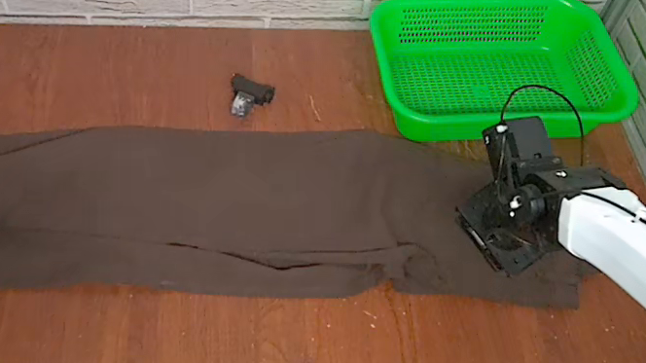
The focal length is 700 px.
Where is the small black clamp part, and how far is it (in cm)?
(245, 93), 113.8 cm
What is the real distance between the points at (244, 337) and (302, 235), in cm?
15.1
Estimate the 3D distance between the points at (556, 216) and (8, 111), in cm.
83.1
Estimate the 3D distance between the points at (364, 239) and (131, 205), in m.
0.329
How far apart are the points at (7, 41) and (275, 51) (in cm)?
47.2
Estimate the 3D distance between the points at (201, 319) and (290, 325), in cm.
11.5
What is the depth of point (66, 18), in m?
1.250
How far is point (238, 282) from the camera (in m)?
0.940
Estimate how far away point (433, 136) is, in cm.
110.0
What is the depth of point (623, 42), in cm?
124.0
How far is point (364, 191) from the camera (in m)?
1.031
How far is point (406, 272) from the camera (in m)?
0.930
